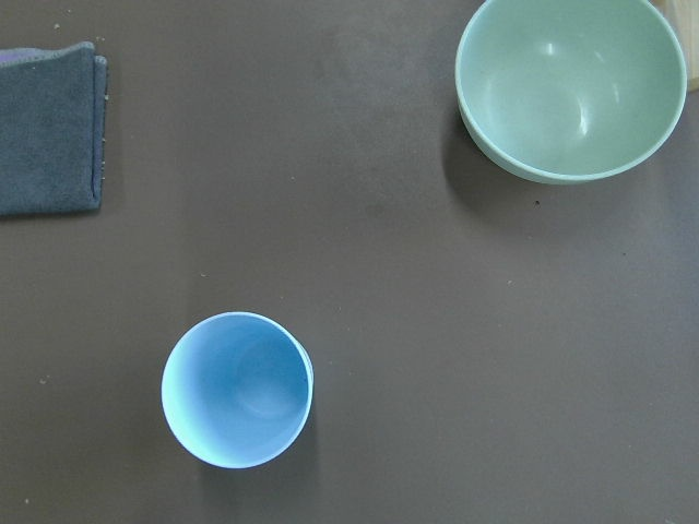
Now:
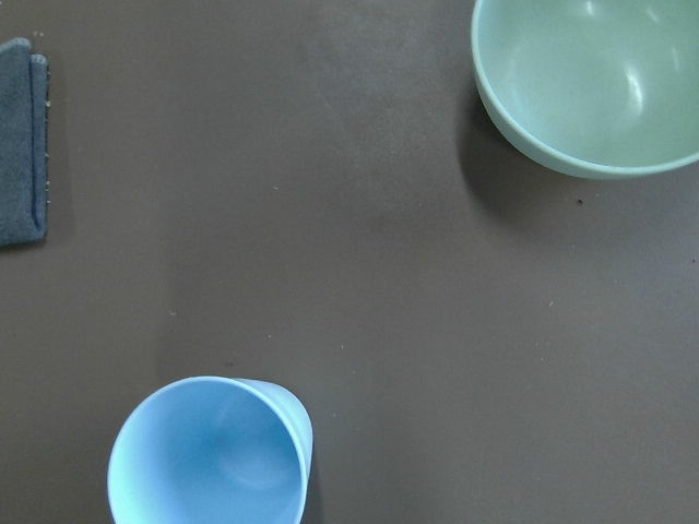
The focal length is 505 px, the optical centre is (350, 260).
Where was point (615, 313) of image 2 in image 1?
[559, 292]
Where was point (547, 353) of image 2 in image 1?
[504, 321]
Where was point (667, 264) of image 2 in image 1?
[603, 256]
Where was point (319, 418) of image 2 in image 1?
[318, 364]
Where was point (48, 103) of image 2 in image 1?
[106, 96]
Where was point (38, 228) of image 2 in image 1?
[95, 199]
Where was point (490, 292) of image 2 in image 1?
[462, 270]
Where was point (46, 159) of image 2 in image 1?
[103, 143]
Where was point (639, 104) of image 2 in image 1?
[587, 126]
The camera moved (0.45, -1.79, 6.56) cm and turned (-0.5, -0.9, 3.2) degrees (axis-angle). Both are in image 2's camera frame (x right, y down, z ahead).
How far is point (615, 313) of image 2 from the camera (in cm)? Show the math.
Match in image 1: (559, 292)
Lens distortion: small
With the camera's turn undone = (559, 292) rotated by (0.5, 0.9, -3.2) degrees = (570, 276)
Parallax in x = 570 - 615 = -45 px
Pixels from centre = 570 - 350 = 220 px
Depth = (focal length * move right - pixels from centre * move ahead) / parallax = (505 * 0.45 - 220 * 6.56) / (-45) = (227.25 - 1443.2) / (-45) = -1215.95 / (-45) = 27.0 cm
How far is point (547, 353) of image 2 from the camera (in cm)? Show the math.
Match in image 1: (504, 321)
Lens distortion: small
With the camera's turn undone = (504, 321) rotated by (0.5, 0.9, -3.2) degrees = (516, 308)
Parallax in y = 308 - 353 = -45 px
Pixels from centre = 308 - 260 = 48 px
Depth = (focal length * move down - pixels from centre * move ahead) / parallax = (505 * (-1.79) - 48 * 6.56) / (-45) = (-903.95 - 314.88) / (-45) = -1218.83 / (-45) = 27.1 cm
